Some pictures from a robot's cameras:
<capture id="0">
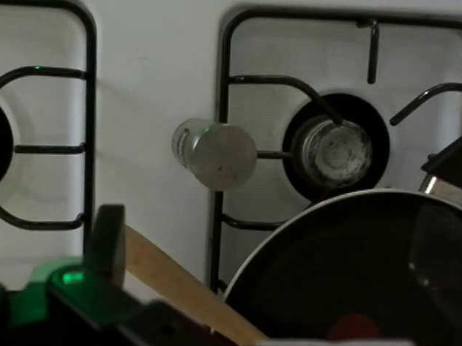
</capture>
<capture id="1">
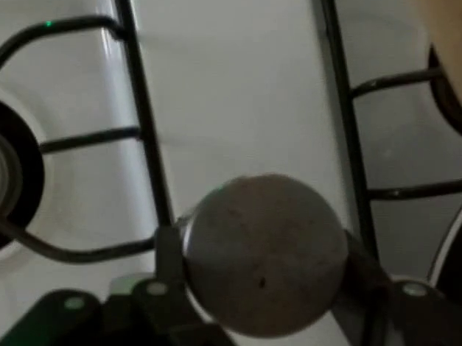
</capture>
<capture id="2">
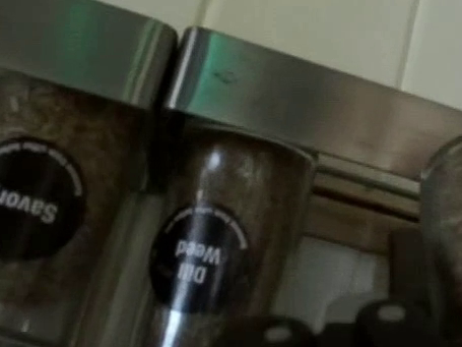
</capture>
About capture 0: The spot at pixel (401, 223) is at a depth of 429 mm.
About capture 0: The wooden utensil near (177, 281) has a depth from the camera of 347 mm.
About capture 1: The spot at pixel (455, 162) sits 341 mm from the camera.
